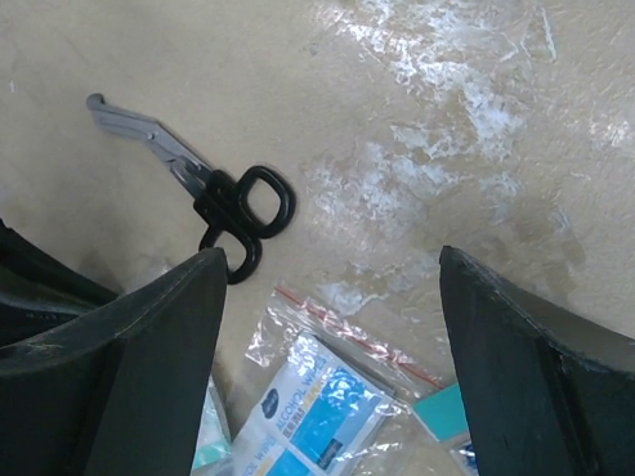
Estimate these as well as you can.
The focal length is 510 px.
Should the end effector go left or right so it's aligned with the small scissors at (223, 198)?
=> Left, no doubt.
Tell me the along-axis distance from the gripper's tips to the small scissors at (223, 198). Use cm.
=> The small scissors at (223, 198): 8cm.
